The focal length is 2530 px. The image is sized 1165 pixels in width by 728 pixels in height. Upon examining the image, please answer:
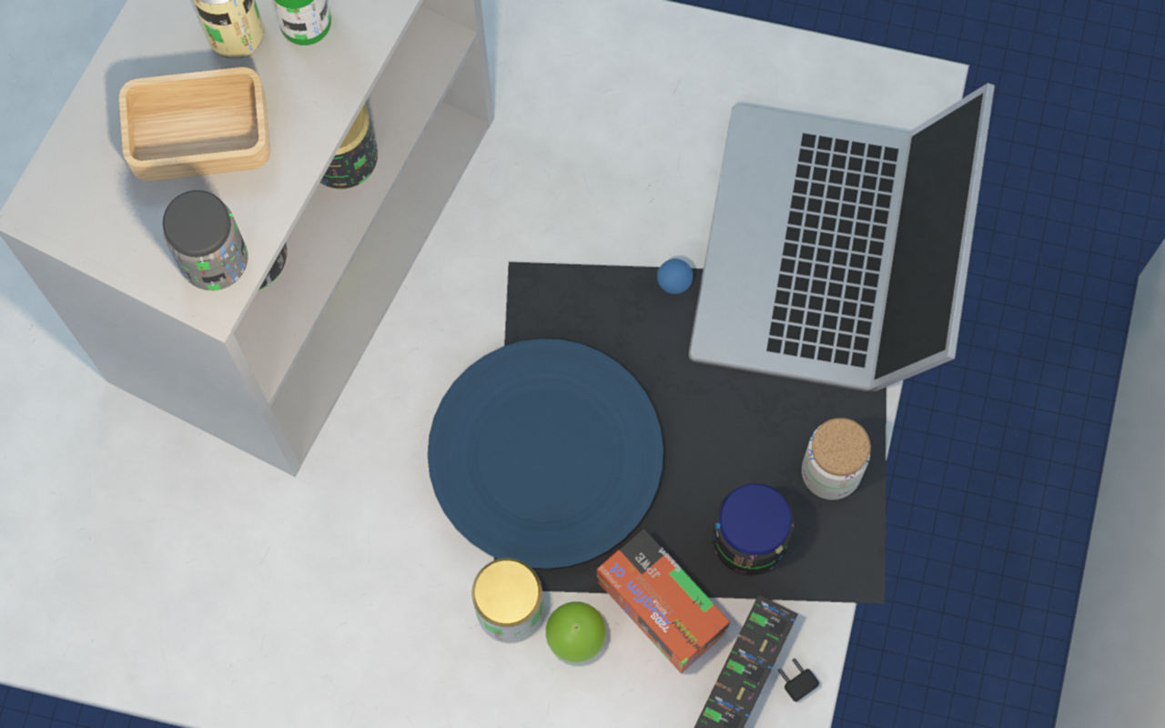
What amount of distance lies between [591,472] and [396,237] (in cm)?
34.9

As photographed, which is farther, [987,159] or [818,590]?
[987,159]

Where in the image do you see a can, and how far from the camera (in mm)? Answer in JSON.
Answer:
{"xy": [508, 600], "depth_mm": 2657}

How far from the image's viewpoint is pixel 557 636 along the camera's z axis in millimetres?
2704

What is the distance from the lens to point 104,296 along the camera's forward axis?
235.9cm

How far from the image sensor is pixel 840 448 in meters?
2.684

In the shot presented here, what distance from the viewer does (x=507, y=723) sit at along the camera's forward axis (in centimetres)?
273.5

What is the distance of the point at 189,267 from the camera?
2.225m

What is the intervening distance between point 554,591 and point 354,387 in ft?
1.059

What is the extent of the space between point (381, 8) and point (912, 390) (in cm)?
132.6

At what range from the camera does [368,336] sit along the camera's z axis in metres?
2.838

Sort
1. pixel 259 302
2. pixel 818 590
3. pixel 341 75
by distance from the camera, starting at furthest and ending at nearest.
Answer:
pixel 818 590 > pixel 259 302 > pixel 341 75

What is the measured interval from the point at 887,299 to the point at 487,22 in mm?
570

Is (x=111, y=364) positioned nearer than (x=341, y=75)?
No

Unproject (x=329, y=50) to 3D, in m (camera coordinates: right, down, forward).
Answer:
(-0.235, -0.291, 2.355)

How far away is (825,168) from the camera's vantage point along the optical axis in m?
2.884

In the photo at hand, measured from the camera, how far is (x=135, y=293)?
229.4cm

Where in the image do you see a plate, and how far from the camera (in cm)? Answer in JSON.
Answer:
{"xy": [545, 453], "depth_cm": 280.7}

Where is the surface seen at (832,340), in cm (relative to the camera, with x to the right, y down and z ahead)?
(27.9, -2.6, 283.0)
